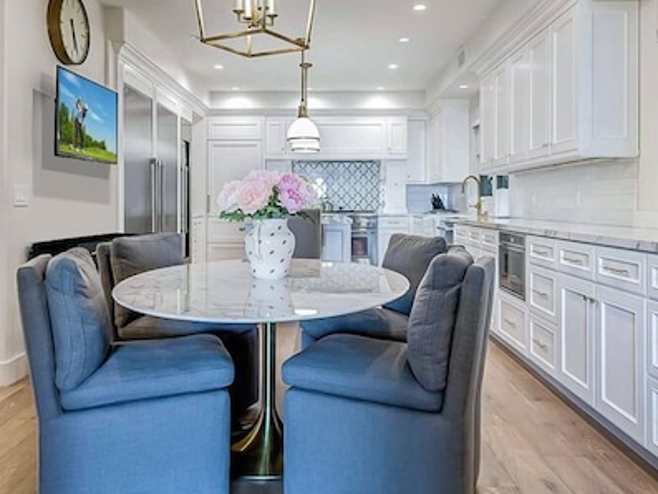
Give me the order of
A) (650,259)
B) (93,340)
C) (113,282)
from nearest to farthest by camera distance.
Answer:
(93,340) < (650,259) < (113,282)

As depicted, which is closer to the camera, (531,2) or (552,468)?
(552,468)

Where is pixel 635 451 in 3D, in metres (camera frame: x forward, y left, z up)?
(2.42, -1.28, -0.85)

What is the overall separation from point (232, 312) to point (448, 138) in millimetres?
6004

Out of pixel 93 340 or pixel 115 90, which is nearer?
pixel 93 340

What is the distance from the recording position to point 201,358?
1961 mm

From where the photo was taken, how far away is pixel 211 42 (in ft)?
7.40

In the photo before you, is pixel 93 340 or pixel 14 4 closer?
pixel 93 340

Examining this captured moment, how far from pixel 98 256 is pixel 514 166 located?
3.22m

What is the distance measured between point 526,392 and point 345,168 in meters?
5.53

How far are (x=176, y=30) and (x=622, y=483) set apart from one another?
4.90m

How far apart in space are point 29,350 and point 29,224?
1938 millimetres

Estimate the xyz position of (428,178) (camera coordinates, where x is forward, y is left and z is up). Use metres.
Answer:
(7.99, -1.43, 1.00)

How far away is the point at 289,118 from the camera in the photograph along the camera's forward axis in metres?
7.92

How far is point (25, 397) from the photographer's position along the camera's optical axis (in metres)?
3.13

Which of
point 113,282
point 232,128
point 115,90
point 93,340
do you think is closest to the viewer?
point 93,340

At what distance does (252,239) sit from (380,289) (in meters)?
0.60

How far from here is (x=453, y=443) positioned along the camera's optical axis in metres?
1.82

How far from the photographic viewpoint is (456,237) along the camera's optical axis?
5.24 metres

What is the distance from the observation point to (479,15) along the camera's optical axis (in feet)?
15.5

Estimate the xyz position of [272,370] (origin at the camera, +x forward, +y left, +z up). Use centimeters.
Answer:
(227, 23, -49)

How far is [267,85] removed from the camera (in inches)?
298

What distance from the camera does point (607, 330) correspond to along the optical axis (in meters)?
2.56
